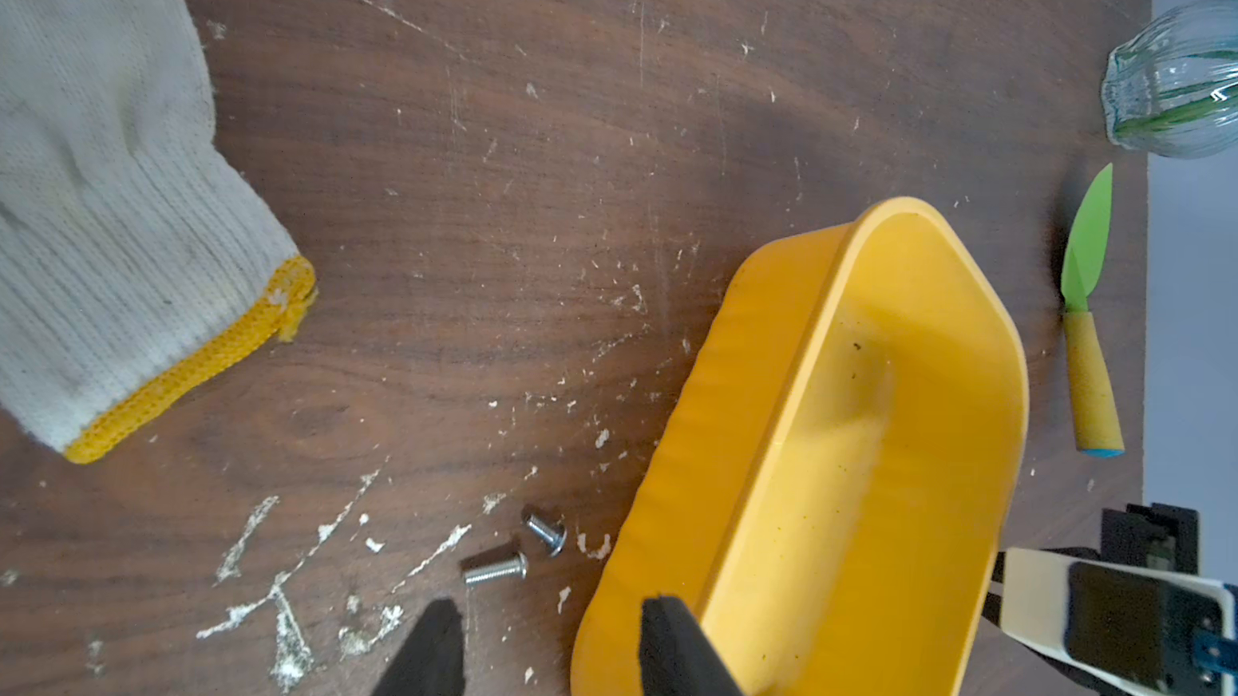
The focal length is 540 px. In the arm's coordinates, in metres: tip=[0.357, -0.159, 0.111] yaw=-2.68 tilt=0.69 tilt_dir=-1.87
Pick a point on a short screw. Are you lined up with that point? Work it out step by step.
Short screw: at (516, 565)
Going straight down, the gripper lands at: (401, 487)
Offset right in the picture ≈ 0.042 m
Offset up in the picture ≈ -0.033 m
Picture right, in the arm's axes = (cos(yaw), sin(yaw)) = (cos(-2.68), sin(-2.68)) = (-0.895, -0.445)
Picture up, in the arm's axes = (-sin(yaw), cos(yaw)) = (0.445, -0.895)
Move = offset right × picture right + offset up × picture up = 0.042 × (-0.895, -0.445) + (-0.033) × (0.445, -0.895) = (-0.052, 0.011) m
New position = tip + move = (0.357, -0.159) + (-0.052, 0.011) = (0.305, -0.148) m
Distance to move = √((-0.052)² + 0.011²) = 0.053 m
Lined up (within 0.02 m)? 0.053 ≥ 0.02, so no
